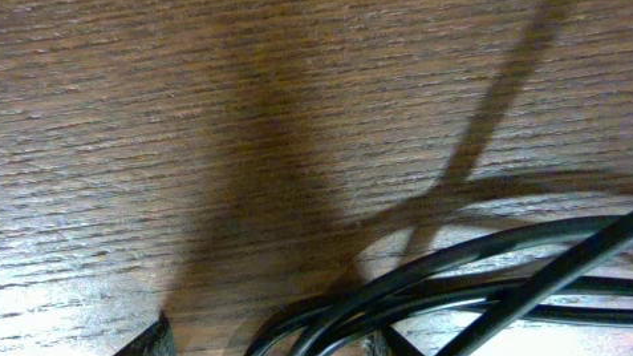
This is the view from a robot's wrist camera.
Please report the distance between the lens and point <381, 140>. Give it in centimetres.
7.9 centimeters.
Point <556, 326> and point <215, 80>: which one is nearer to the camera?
Point <215, 80>.
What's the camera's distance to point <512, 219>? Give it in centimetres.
8.8 centimeters.
